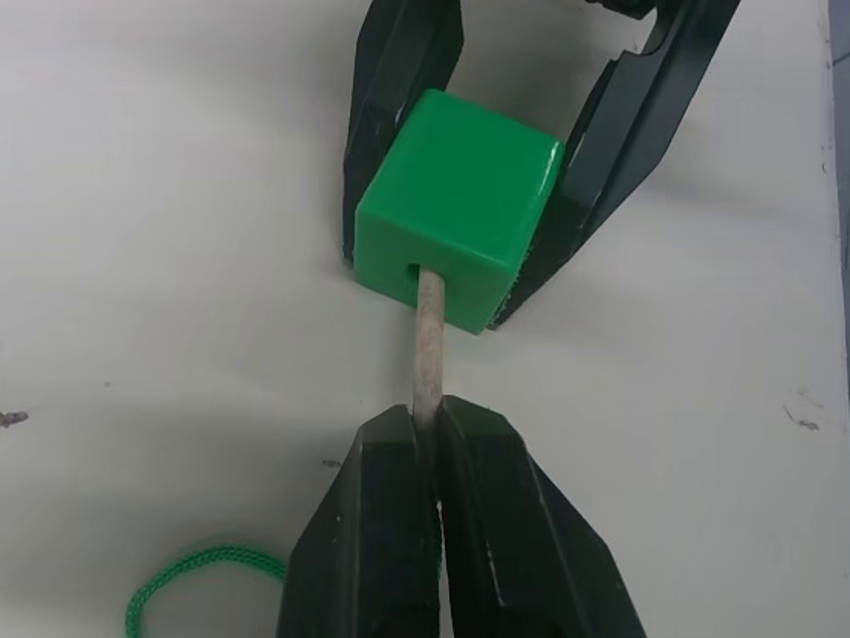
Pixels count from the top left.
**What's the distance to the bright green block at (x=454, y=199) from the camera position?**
Approx. 4.1 in.

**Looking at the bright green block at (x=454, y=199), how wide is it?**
Approx. 1.1 in.

